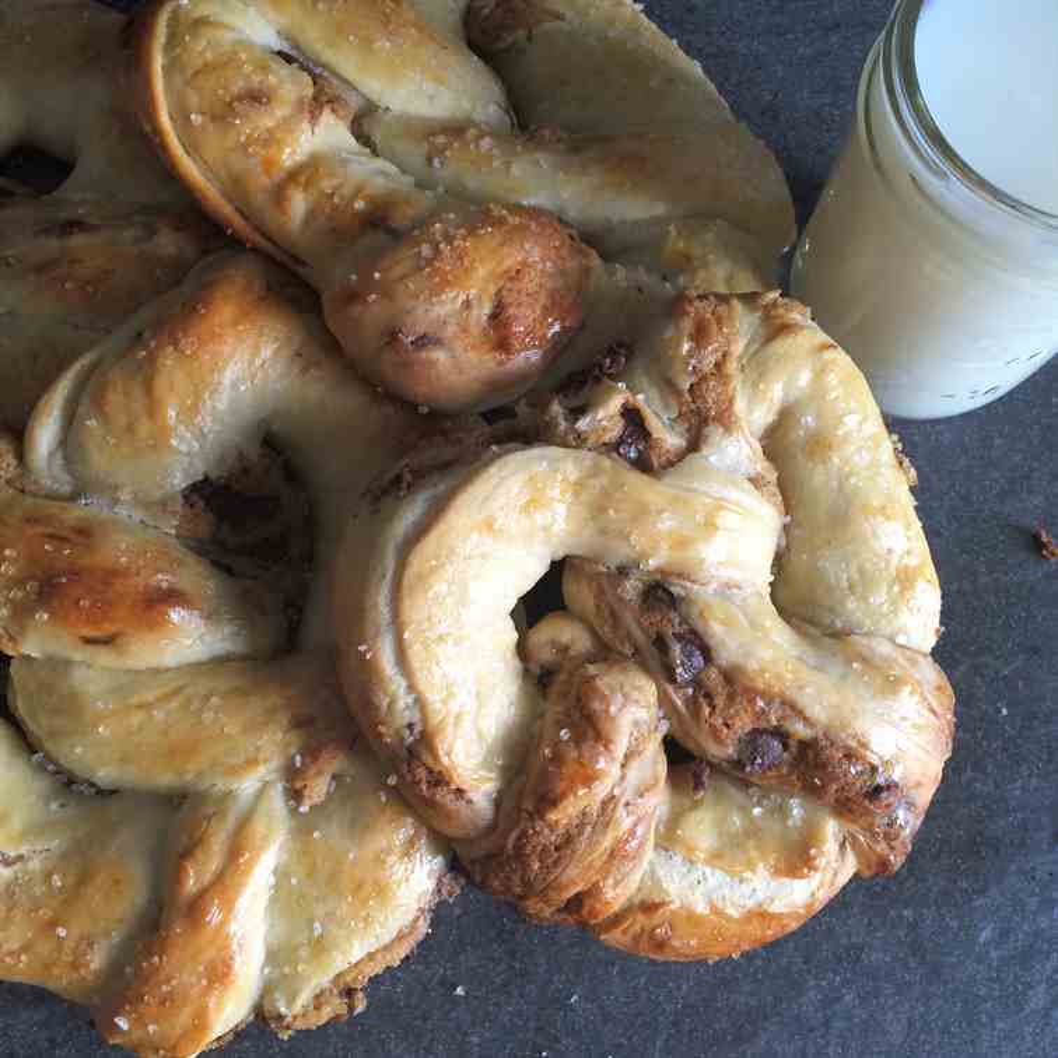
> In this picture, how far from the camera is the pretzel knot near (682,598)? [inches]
Along the camera's viewing axis, the pretzel knot near (682,598) is 17.6 inches out.
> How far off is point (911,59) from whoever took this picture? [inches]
From where the picture was taken, point (911,59) is about 18.2 inches away.
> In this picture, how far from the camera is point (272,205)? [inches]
From the lens, point (272,205) is about 18.4 inches away.
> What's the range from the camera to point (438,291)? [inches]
Measured from the camera, point (438,291) is 17.8 inches away.
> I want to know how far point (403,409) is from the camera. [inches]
Point (403,409) lies at roughly 18.5 inches from the camera.
